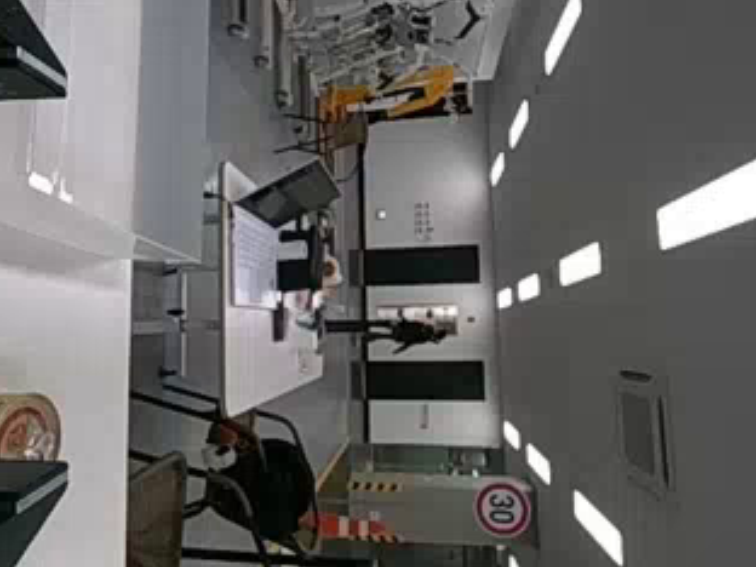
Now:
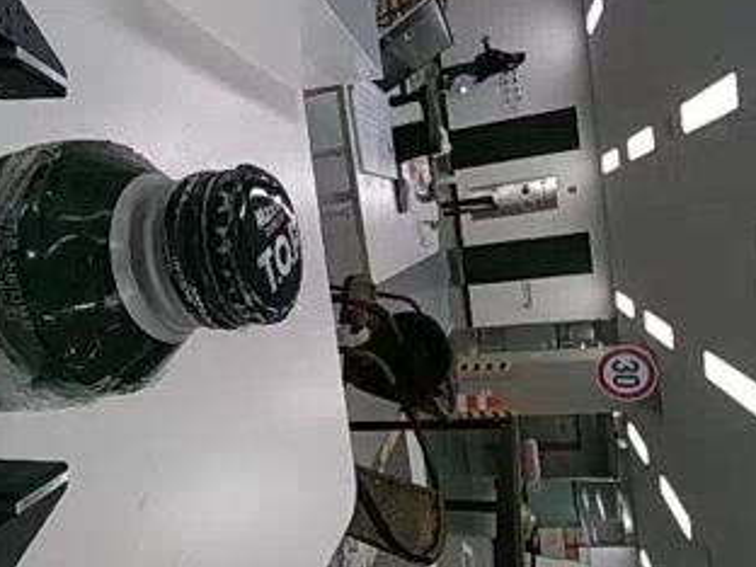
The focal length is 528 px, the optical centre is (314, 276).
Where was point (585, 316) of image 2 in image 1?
[476, 442]
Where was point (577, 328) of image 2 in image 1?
[470, 454]
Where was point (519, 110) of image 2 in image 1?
[429, 240]
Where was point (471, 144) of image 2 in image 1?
[383, 265]
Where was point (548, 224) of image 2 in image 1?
[448, 348]
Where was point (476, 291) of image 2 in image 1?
[376, 407]
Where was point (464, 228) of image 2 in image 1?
[369, 344]
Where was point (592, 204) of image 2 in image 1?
[487, 335]
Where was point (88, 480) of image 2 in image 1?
out of view
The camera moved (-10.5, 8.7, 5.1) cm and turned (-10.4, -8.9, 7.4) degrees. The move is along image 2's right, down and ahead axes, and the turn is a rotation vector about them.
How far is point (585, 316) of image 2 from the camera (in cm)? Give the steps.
In image 1: (476, 442)
Lens distortion: small
Without the rotation = (476, 442) rotated by (10.4, 8.9, -7.4) degrees = (578, 321)
Parallax in x = 578 − 585 = -7 px, too small to triangulate
Depth ≈ 692.1 cm
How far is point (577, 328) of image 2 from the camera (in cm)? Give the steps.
In image 1: (470, 454)
Lens distortion: small
Without the rotation = (470, 454) rotated by (10.4, 8.9, -7.4) degrees = (572, 333)
Parallax in x = 572 − 577 = -5 px, too small to triangulate
Depth ≈ 699.1 cm
